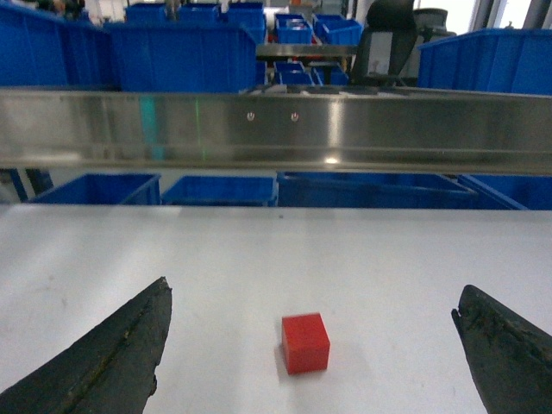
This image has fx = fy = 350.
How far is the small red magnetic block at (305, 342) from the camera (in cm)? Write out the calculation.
True size ≈ 4.9 cm
Edge pixels: (302, 315), (309, 372)
Size in the image = √((309 − 302)² + (372 − 315)²) = 57 px
Distance = focal length × true size ÷ size in the image = 350 × 4.9 ÷ 57 = 30.1 cm
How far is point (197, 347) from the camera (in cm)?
32.3
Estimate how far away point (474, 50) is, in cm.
92.4
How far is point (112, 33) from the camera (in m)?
0.875
